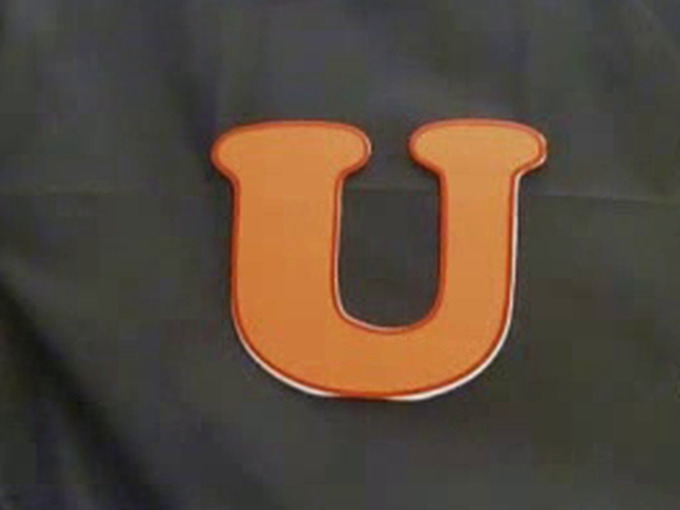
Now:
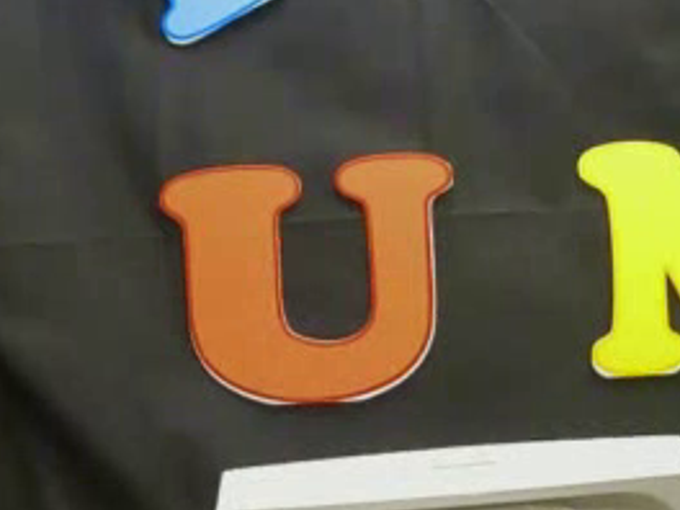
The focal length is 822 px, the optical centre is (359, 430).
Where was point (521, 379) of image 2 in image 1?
[606, 395]
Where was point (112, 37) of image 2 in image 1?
out of view
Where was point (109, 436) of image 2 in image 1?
[129, 409]
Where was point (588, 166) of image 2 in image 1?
out of view
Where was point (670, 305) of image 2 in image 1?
out of view
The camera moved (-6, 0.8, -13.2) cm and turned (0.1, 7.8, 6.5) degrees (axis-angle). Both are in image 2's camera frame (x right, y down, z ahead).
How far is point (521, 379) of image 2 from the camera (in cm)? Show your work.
Same point in image 1: (606, 395)
Lens distortion: too large to triangulate
Estimated depth ≈ 90.9 cm
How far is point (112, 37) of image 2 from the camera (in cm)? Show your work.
Same point in image 1: out of view, so can't triangulate
Estimated depth ≈ 86.6 cm
